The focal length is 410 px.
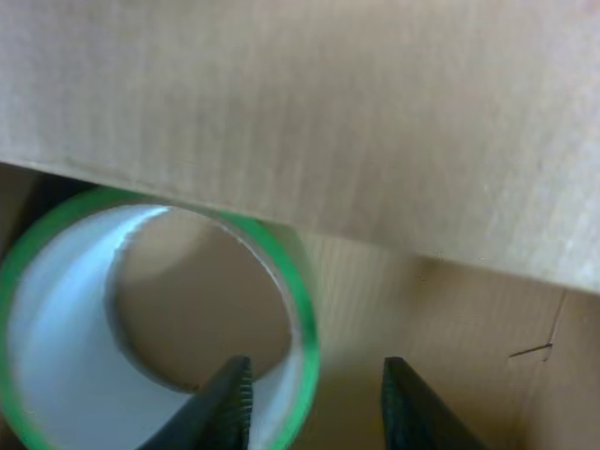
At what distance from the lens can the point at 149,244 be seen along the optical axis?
6.32 inches

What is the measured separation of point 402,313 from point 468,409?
0.048m

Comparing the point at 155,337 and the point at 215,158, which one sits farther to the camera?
the point at 155,337

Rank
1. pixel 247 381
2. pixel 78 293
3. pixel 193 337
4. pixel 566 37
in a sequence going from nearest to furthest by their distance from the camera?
pixel 566 37 < pixel 247 381 < pixel 78 293 < pixel 193 337

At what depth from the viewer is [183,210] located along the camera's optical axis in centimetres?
15.8

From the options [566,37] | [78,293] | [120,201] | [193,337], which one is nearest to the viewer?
[566,37]

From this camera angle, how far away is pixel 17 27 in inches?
2.05

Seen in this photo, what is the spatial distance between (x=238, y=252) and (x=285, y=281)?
5.0cm

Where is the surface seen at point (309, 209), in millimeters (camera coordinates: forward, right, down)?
(56, 1, -2)

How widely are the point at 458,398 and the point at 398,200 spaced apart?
0.455 ft

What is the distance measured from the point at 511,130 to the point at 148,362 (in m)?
0.163

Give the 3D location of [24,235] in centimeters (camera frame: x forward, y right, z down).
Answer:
(11.7, -7.6, 0.3)

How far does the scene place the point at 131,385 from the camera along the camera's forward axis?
157mm

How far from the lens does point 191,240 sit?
160 millimetres

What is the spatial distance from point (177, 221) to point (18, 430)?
7.8 cm

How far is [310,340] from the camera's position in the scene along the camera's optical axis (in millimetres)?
119

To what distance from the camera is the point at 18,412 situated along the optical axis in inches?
4.66

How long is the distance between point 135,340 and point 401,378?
124mm

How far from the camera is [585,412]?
5.16 inches

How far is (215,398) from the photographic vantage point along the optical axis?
0.072 meters

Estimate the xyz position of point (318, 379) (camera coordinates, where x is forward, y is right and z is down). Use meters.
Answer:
(0.165, 0.008, 0.062)

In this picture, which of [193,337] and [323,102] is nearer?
[323,102]
